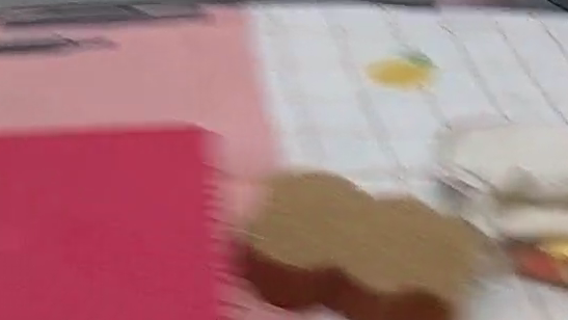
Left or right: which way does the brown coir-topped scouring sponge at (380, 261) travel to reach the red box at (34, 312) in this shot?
left

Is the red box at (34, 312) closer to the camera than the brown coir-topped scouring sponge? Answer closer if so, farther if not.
closer

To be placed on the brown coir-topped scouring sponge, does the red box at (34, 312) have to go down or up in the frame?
up

